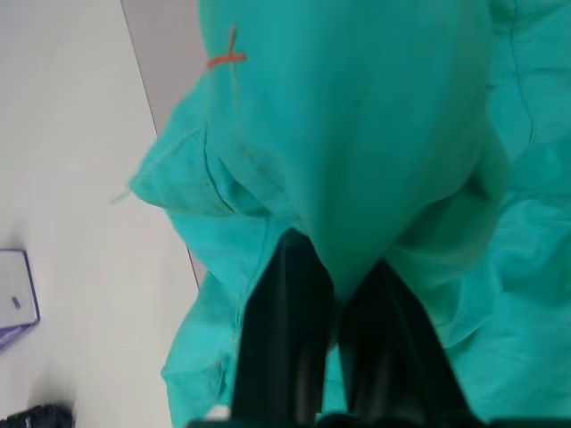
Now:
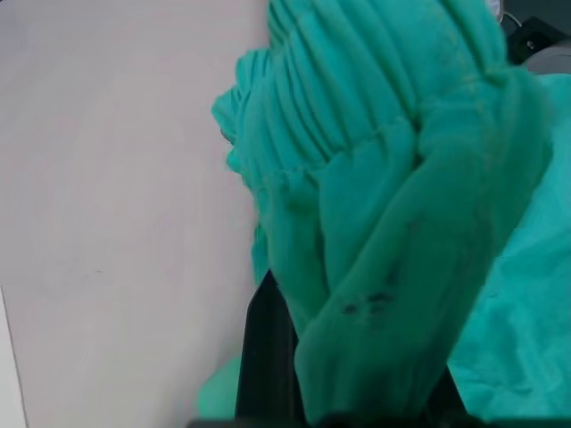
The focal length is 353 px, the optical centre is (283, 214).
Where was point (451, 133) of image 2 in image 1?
moved
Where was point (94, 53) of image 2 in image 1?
out of view
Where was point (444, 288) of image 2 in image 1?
on the gripper
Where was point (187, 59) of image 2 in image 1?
out of view
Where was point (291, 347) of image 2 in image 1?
on the gripper
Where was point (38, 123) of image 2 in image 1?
out of view
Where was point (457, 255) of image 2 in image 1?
on the gripper
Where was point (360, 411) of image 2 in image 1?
on the gripper
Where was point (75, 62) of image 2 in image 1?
out of view
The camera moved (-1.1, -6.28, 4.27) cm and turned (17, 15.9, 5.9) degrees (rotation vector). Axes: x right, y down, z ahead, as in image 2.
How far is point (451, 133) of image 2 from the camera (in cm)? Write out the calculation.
Match in image 1: it moved, so can't triangulate
Depth ≈ 6.0 cm
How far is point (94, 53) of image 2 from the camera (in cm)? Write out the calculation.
Match in image 1: out of view, so can't triangulate
Depth ≈ 33.8 cm
